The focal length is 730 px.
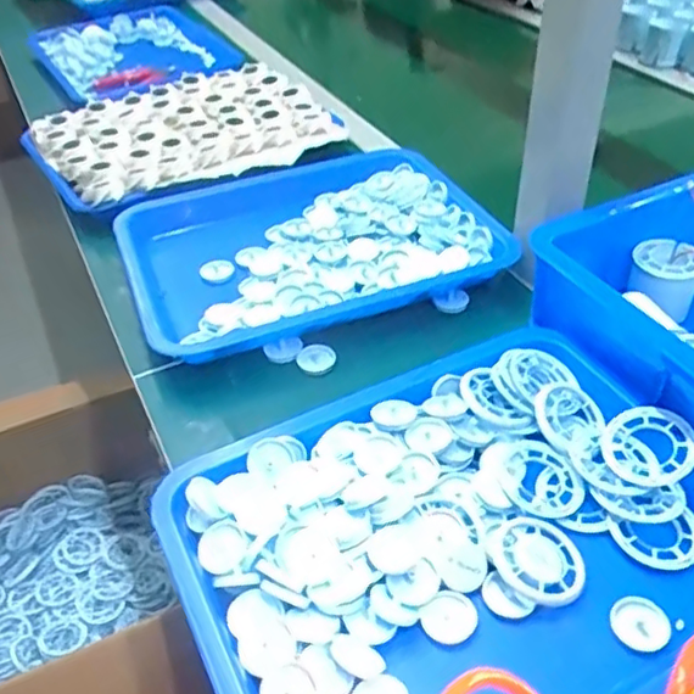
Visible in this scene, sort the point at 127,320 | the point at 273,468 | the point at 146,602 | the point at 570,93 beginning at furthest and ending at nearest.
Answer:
the point at 146,602 > the point at 127,320 > the point at 570,93 > the point at 273,468

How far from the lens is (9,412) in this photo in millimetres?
1114

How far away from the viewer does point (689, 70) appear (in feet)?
3.406

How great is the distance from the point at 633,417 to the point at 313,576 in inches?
9.52

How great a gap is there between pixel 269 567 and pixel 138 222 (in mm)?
436

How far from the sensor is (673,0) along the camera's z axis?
1.124 m

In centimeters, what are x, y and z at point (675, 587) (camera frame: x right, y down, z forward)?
(19.3, 14.1, 43.0)

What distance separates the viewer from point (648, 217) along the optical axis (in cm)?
61.3

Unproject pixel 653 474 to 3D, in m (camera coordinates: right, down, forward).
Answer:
(0.198, 0.082, 0.473)

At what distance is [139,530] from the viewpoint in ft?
3.573

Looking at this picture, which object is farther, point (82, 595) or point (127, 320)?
point (82, 595)

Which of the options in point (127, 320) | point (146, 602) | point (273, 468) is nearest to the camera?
point (273, 468)

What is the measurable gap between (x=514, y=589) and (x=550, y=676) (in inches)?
1.92

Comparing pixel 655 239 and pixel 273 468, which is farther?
pixel 655 239

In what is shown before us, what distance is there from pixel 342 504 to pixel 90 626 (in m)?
0.674

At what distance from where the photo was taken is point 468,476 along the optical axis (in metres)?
0.484

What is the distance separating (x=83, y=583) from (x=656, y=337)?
842 mm

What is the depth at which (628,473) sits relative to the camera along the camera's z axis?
47.8cm

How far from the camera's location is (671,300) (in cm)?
58.6

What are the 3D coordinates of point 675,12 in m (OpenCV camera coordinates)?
(0.486, -0.495, 1.084)

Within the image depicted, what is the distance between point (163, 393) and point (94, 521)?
22.21 inches

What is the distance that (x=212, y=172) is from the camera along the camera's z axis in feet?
2.648

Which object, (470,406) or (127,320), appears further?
(127,320)
